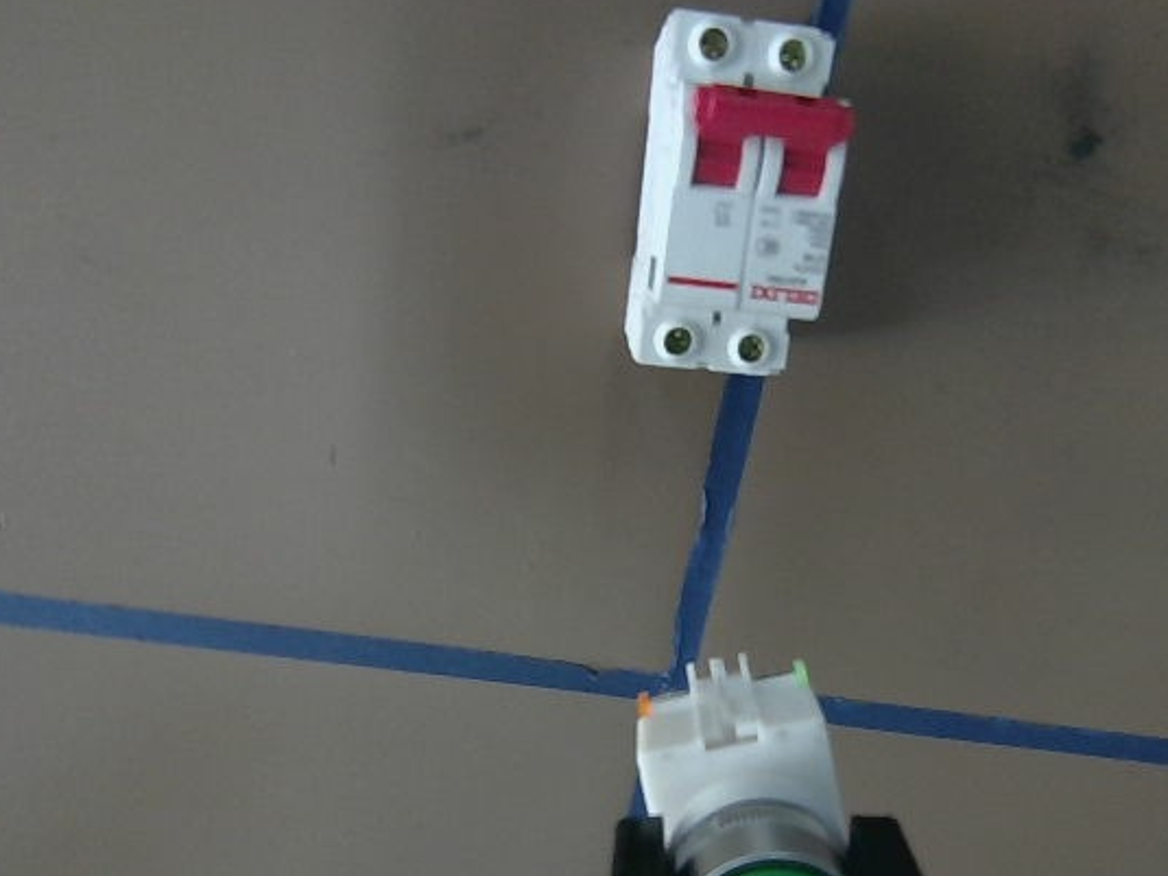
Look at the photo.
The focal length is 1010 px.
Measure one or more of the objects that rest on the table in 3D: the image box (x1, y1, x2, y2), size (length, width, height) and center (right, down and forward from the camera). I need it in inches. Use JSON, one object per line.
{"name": "white circuit breaker", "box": [624, 9, 854, 376], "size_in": [3.0, 1.5, 2.8], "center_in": [1.3, -2.2, 9.4]}

